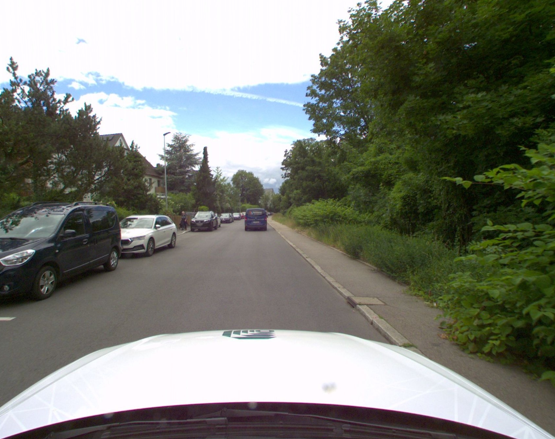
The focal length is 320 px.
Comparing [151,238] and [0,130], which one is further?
[151,238]

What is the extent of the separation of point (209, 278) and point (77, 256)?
2.87m

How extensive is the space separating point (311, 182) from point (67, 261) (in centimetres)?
3097

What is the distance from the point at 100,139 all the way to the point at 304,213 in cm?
1339

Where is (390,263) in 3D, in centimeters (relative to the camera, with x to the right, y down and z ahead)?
(229, 90, 693)

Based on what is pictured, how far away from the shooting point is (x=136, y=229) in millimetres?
11047

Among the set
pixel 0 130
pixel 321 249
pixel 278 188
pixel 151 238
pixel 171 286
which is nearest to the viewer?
pixel 171 286

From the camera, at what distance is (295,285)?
22.6 ft

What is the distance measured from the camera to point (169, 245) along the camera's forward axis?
1350cm

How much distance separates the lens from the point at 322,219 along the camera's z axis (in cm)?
1609

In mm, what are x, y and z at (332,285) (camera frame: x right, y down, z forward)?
(1102, 1340, 6817)

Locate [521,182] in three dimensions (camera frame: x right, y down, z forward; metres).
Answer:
(2.15, -0.33, 3.08)

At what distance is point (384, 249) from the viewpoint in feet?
26.5

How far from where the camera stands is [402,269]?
692 centimetres

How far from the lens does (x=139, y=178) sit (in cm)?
2502

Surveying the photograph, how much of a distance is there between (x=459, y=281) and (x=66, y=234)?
667 centimetres

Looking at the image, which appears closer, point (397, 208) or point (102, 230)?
point (102, 230)

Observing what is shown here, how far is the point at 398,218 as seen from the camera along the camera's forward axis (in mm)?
13854

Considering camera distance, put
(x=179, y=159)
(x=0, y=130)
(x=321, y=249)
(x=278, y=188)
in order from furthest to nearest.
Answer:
(x=278, y=188) → (x=179, y=159) → (x=321, y=249) → (x=0, y=130)

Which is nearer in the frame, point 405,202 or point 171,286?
point 171,286

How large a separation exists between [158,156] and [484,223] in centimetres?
6394

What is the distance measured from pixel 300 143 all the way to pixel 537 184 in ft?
116

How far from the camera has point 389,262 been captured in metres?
7.25
